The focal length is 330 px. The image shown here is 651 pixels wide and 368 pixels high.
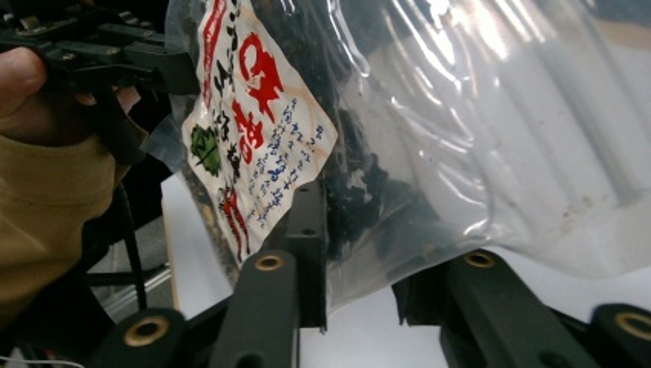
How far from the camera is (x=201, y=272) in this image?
1.071 ft

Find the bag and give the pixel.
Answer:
(461, 115)

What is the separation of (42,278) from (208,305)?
0.568 ft

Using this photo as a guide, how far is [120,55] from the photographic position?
182 millimetres

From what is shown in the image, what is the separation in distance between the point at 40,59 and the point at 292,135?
0.549 ft

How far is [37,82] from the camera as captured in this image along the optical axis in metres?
0.189

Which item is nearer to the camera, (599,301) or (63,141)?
(599,301)

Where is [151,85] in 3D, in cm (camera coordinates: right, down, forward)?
(-9.7, -5.5, 18.5)

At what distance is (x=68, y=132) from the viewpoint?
0.252m

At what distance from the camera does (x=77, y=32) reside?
20.7 centimetres

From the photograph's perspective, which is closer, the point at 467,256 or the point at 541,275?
the point at 467,256

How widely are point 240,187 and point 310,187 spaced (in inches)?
2.95

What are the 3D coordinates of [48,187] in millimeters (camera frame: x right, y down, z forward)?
(-219, 3, 263)

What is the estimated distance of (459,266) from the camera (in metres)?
0.071

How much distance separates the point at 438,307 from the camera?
8.0 centimetres

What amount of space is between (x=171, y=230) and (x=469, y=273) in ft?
1.268

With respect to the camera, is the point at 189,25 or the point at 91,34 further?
the point at 91,34

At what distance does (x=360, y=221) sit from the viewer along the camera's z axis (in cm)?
9.9
